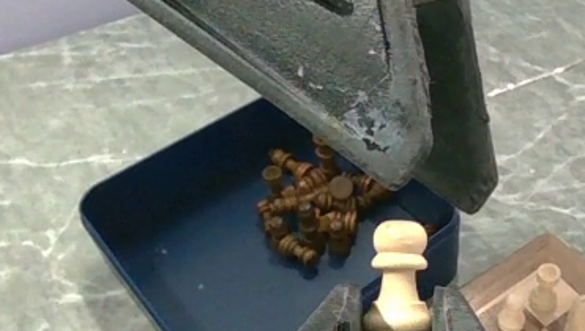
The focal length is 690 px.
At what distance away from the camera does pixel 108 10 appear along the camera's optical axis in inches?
28.78

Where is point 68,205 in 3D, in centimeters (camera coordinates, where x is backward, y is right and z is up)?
(-55.4, -16.4, -3.2)

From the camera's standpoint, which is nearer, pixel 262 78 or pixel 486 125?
pixel 262 78

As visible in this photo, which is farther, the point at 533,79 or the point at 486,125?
the point at 533,79

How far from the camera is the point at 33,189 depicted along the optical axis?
0.571m

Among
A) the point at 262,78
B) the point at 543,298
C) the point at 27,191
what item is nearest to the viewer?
the point at 262,78

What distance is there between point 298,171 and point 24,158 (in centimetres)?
23.0

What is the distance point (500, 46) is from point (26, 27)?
0.448 m

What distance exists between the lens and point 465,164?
0.176 metres

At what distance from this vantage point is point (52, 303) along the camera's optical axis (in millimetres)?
490

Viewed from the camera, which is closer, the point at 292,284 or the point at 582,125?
the point at 292,284

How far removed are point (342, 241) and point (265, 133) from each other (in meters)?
0.113

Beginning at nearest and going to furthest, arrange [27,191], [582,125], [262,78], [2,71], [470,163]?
[262,78] → [470,163] → [582,125] → [27,191] → [2,71]

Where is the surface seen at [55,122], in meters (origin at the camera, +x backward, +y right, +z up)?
(-0.626, -0.193, 0.034)

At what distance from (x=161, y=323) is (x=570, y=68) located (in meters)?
0.408

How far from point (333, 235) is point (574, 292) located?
16.5 centimetres

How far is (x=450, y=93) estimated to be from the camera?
0.180 meters

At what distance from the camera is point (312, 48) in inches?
5.65

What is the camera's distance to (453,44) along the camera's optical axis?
18.2 cm

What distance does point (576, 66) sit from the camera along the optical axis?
0.586 metres

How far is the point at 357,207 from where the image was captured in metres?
0.491

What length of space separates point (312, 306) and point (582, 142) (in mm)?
255

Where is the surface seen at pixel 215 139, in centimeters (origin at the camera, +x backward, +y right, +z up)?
(-51.1, -5.2, 1.8)
